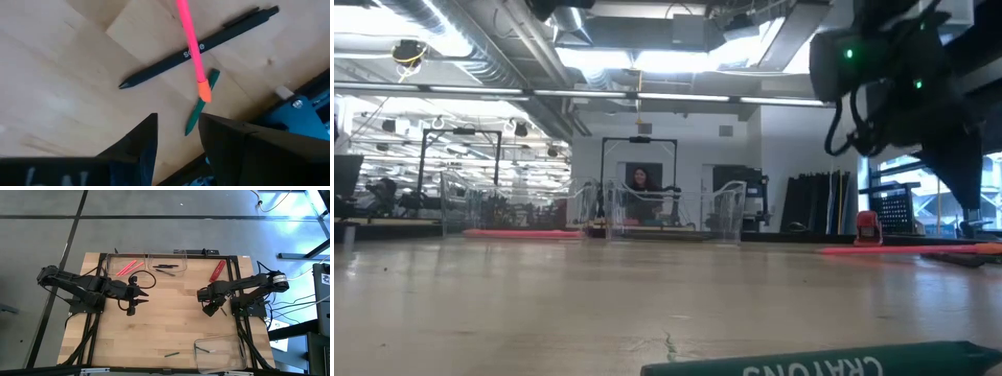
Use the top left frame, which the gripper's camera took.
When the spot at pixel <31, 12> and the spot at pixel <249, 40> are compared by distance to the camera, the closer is the spot at pixel <31, 12>.
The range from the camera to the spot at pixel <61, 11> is 0.12 metres.
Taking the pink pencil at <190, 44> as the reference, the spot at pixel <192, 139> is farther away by 0.08 metres.
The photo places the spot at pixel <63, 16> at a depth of 0.12 metres.
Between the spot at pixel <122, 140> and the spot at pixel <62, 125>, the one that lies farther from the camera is the spot at pixel <62, 125>.
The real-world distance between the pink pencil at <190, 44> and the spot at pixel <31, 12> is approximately 0.12 metres.
